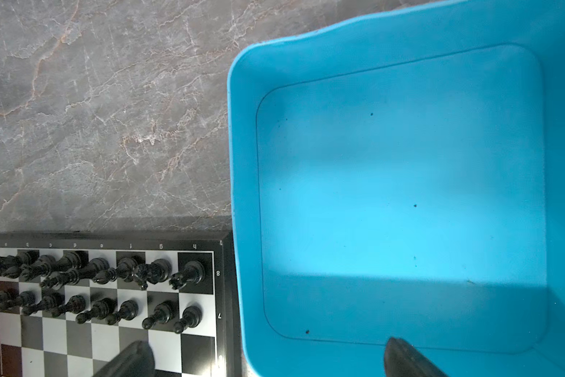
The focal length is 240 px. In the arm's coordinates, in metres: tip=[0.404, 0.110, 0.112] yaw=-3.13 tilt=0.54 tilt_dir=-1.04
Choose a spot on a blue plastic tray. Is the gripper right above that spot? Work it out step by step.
Blue plastic tray: pixel (426, 128)
Going straight down, the gripper lands at: (301, 283)
Gap right in the picture ≈ 0.084 m
Gap up in the picture ≈ 0.104 m
Picture right, in the arm's axes = (cos(yaw), sin(yaw)) = (cos(-3.13), sin(-3.13)) = (-1.000, -0.012)
Picture up, in the arm's axes = (-sin(yaw), cos(yaw)) = (0.012, -1.000)
Move = gap right × picture right + gap up × picture up = 0.084 × (-1.000, -0.012) + 0.104 × (0.012, -1.000) = (-0.083, -0.105) m
New position = tip + move = (0.404, 0.110) + (-0.083, -0.105) = (0.321, 0.005) m
Length of the move = √((-0.083)² + (-0.105)²) = 0.134 m
Lined up (within 0.02 m)? 0.134 ≥ 0.02, so no
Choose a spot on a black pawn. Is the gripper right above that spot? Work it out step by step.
Black pawn: pixel (192, 314)
Going straight down, the gripper lands at: (301, 283)
Gap right in the picture ≈ -0.083 m
Gap up in the picture ≈ -0.024 m
Picture right, in the arm's axes = (cos(yaw), sin(yaw)) = (cos(-3.13), sin(-3.13)) = (-1.000, -0.012)
Picture up, in the arm's axes = (-sin(yaw), cos(yaw)) = (0.012, -1.000)
Move = gap right × picture right + gap up × picture up = -0.083 × (-1.000, -0.012) + (-0.024) × (0.012, -1.000) = (0.083, 0.025) m
New position = tip + move = (0.404, 0.110) + (0.083, 0.025) = (0.487, 0.135) m
Length of the move = √(0.083² + 0.025²) = 0.087 m
Lined up (within 0.02 m)? 0.087 ≥ 0.02, so no
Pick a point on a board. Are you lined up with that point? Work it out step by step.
Board: pixel (52, 352)
Going straight down, the gripper lands at: (301, 283)
Gap right in the picture ≈ -0.244 m
Gap up in the picture ≈ -0.078 m
Picture right, in the arm's axes = (cos(yaw), sin(yaw)) = (cos(-3.13), sin(-3.13)) = (-1.000, -0.012)
Picture up, in the arm's axes = (-sin(yaw), cos(yaw)) = (0.012, -1.000)
Move = gap right × picture right + gap up × picture up = -0.244 × (-1.000, -0.012) + (-0.078) × (0.012, -1.000) = (0.243, 0.081) m
New position = tip + move = (0.404, 0.110) + (0.243, 0.081) = (0.647, 0.191) m
Length of the move = √(0.243² + 0.081²) = 0.256 m
Lined up (within 0.02 m)? 0.256 ≥ 0.02, so no
